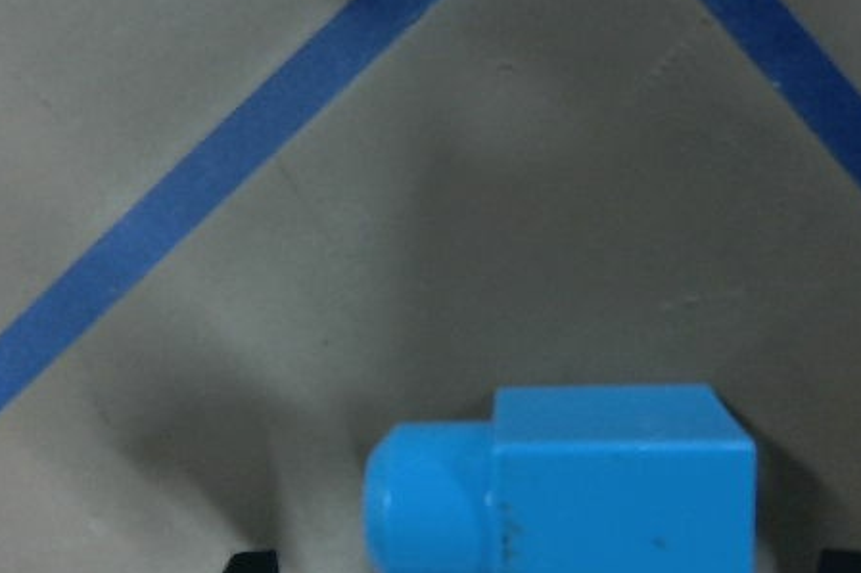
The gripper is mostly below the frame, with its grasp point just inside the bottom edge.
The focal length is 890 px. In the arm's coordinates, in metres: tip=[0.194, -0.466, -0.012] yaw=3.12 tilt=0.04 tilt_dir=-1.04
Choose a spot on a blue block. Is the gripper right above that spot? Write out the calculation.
Blue block: pixel (626, 514)
Going straight down, the gripper lands at: (555, 567)
Gap right in the image: about 0.009 m
Gap up in the image: about 0.022 m
Image right, in the arm's axes = (cos(yaw), sin(yaw)) = (cos(3.12), sin(3.12)) = (-1.000, 0.022)
Image up, in the arm's axes = (-sin(yaw), cos(yaw)) = (-0.022, -1.000)
Move = gap right * image right + gap up * image up = 0.009 * (-1.000, 0.022) + 0.022 * (-0.022, -1.000) = (-0.009, -0.022) m
New position = tip + move = (0.194, -0.466) + (-0.009, -0.022) = (0.185, -0.488) m
Length of the move = sqrt((-0.009)^2 + (-0.022)^2) = 0.024 m
Lined up (within 0.02 m)? 0.024 >= 0.02, so no
